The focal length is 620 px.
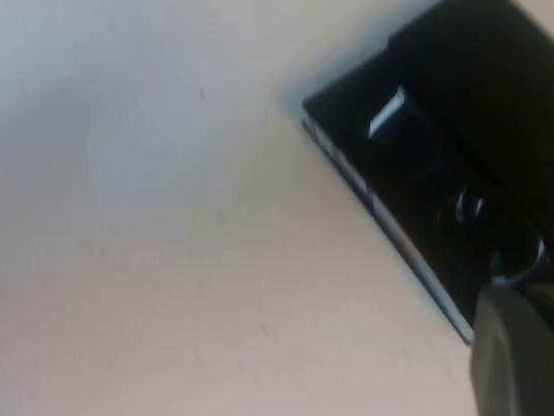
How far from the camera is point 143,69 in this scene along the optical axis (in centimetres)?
43.9

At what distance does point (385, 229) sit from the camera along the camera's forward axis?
356 mm

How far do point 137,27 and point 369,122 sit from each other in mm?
201

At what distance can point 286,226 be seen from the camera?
379 mm

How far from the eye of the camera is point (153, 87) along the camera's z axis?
432 mm

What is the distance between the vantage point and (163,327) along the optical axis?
1.222 feet

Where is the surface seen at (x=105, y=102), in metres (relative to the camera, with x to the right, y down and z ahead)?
(-0.118, -0.073, 0.436)

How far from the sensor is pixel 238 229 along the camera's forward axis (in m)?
0.384

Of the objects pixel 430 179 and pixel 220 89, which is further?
pixel 220 89

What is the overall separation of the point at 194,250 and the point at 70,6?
22.1 centimetres

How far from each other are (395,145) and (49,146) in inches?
9.40

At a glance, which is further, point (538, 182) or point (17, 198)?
point (17, 198)

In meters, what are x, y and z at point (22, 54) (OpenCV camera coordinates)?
(-0.186, -0.111, 0.463)

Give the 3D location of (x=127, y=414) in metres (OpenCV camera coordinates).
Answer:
(-0.086, 0.118, 0.359)

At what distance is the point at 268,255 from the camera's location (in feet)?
1.228

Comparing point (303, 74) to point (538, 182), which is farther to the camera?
point (303, 74)

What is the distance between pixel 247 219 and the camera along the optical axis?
1.264 ft

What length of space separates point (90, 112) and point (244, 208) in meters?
0.135

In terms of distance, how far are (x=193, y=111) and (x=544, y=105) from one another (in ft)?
0.711

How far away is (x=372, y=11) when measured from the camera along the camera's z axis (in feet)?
1.367

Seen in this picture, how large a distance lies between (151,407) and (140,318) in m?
0.052
